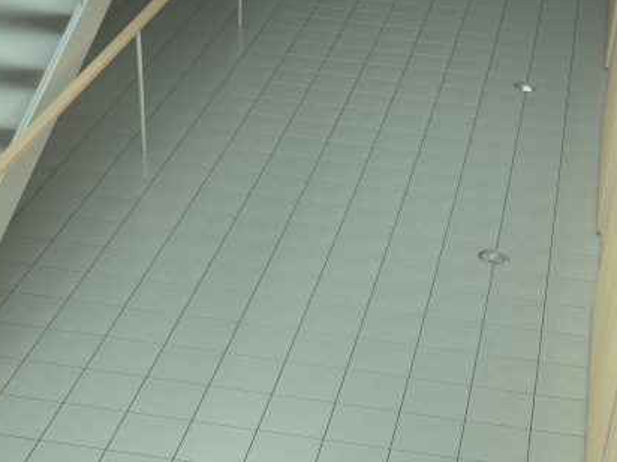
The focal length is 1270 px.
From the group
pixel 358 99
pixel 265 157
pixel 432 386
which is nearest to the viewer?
pixel 432 386

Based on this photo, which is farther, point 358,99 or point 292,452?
point 358,99

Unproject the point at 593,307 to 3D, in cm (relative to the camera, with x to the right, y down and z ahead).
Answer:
(158, 42, 711)

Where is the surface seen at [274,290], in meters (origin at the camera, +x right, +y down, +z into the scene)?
(-0.19, 0.35, 7.28)

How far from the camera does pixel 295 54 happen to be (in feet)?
35.3

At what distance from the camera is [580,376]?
6.57 m

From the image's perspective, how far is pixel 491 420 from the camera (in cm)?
618

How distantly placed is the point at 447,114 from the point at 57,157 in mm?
2866

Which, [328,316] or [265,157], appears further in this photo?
[265,157]

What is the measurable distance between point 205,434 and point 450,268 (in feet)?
7.19

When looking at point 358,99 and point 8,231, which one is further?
point 358,99

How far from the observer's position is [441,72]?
10.5 meters

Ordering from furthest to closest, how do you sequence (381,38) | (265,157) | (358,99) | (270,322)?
(381,38)
(358,99)
(265,157)
(270,322)

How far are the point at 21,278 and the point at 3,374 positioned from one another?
1.00 m

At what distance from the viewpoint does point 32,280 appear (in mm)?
7297

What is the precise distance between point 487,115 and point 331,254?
2.56m

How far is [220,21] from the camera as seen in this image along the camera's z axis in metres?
11.4

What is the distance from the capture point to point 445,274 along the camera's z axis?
752 centimetres

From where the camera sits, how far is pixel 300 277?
7.43 meters

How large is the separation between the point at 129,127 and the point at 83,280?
7.27ft

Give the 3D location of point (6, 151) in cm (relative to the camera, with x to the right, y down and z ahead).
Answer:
(-152, -37, 670)

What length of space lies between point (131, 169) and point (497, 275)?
2.62 metres

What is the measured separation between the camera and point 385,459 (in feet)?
19.2
